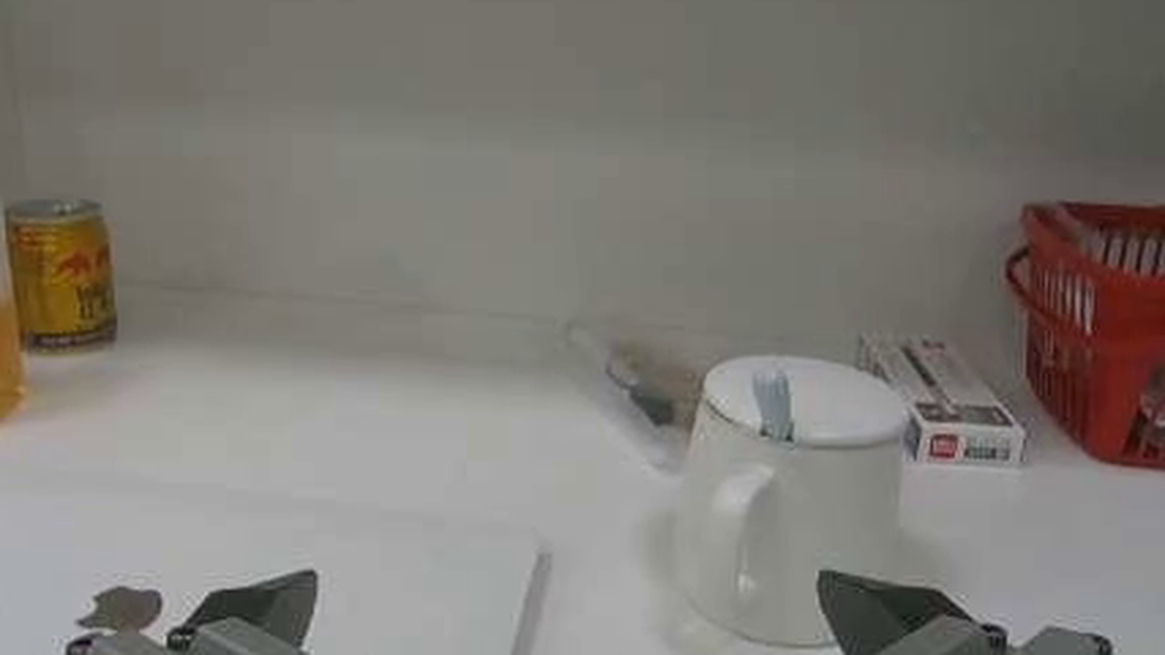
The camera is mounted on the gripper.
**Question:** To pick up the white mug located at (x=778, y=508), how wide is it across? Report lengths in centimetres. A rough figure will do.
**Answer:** 9 centimetres

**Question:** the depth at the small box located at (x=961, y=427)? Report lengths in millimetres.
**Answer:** 598 millimetres

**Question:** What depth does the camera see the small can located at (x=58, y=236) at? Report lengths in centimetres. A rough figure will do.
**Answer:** 67 centimetres

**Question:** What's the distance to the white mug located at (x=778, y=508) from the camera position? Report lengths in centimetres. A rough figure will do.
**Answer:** 42 centimetres

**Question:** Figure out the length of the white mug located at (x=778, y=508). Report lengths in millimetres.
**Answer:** 119 millimetres

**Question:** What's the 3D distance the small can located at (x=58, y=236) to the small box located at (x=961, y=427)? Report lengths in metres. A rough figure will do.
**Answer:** 0.55 metres

